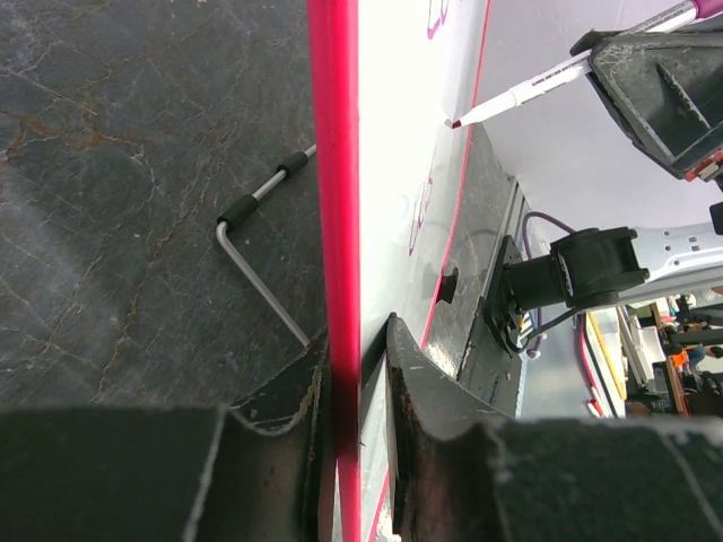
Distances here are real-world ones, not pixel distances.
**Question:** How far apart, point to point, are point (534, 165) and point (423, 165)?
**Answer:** 686 mm

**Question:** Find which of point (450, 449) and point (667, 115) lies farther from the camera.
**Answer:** point (667, 115)

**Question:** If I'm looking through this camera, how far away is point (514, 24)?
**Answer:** 663 mm

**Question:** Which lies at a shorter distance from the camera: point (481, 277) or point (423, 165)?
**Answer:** point (423, 165)

